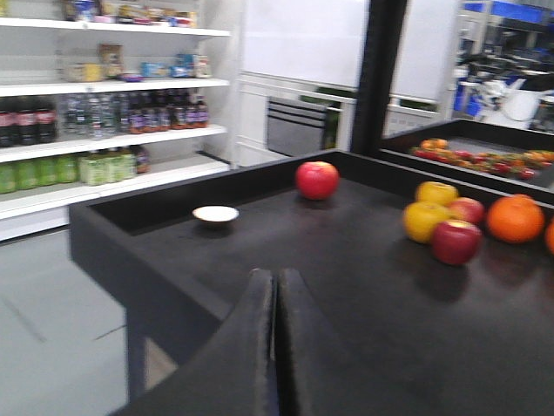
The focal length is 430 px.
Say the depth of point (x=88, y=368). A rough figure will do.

Along the camera's viewing axis, point (x=88, y=368) is 156 centimetres out.

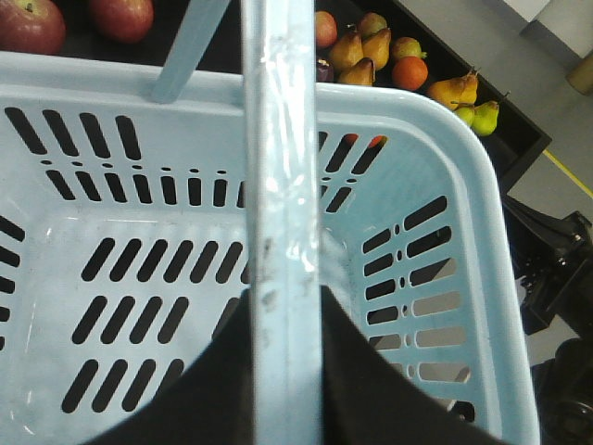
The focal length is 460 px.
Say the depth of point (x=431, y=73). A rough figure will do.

Along the camera's viewing axis, point (x=431, y=73) is 110 centimetres out.

